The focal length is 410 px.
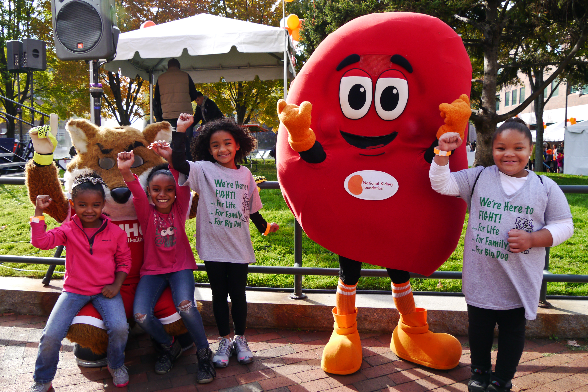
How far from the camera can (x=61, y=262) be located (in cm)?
342

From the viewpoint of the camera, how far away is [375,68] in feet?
7.84

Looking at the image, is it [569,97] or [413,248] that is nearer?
[413,248]

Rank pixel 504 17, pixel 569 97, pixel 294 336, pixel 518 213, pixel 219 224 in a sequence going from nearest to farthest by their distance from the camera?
pixel 518 213 → pixel 219 224 → pixel 294 336 → pixel 504 17 → pixel 569 97

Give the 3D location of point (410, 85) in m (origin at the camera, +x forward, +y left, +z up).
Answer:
(2.38, -0.67, 0.64)

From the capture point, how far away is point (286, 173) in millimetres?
2551

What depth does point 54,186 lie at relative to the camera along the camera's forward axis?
280 centimetres

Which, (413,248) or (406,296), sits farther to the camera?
(406,296)

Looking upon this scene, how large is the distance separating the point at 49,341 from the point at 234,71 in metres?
8.35

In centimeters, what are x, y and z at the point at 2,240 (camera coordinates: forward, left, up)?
(529, 375, -58)

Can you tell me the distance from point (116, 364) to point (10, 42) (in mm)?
10747

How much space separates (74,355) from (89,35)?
2.84 metres

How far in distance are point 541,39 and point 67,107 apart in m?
20.8

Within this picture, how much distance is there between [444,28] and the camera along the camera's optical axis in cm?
242

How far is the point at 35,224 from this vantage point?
97.3 inches

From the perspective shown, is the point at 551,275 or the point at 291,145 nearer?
the point at 291,145

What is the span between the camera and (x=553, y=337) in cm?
318

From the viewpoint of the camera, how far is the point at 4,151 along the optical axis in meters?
13.0

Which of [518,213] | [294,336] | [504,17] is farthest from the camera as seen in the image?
[504,17]

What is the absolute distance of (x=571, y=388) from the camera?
8.31ft

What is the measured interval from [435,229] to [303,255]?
242cm

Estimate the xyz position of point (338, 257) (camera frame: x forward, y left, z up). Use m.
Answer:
(4.58, -0.49, -0.68)

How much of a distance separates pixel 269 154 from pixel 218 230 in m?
19.5
